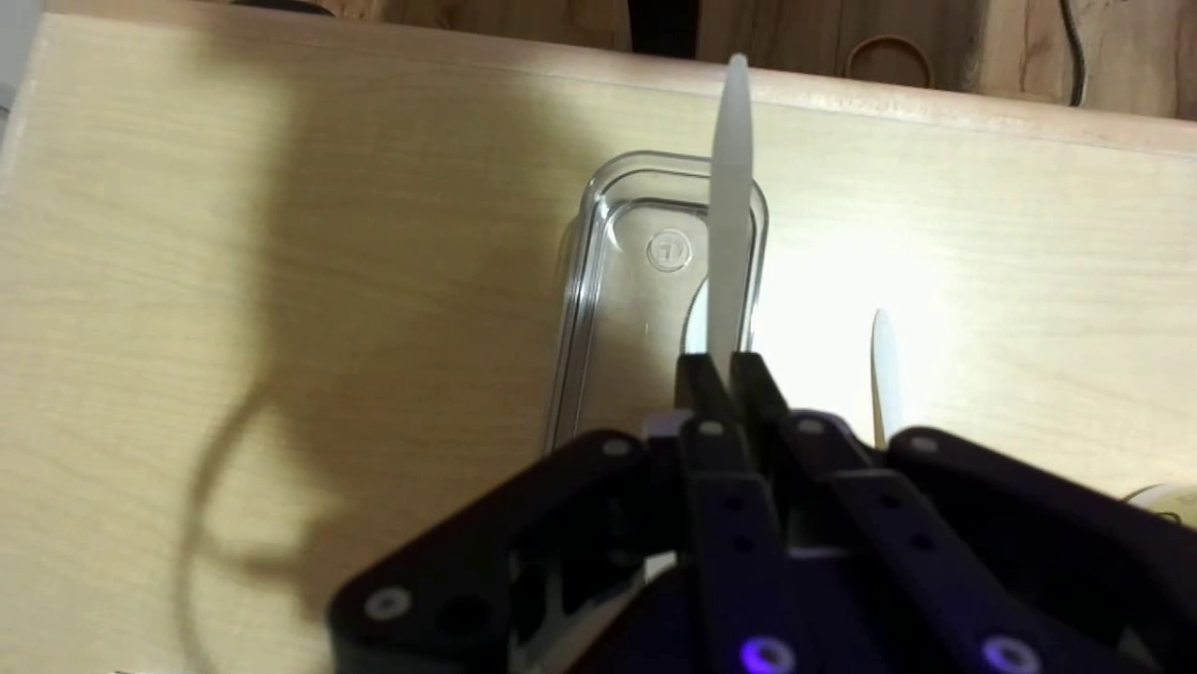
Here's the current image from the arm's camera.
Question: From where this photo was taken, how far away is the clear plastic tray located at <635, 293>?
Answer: 34.8 centimetres.

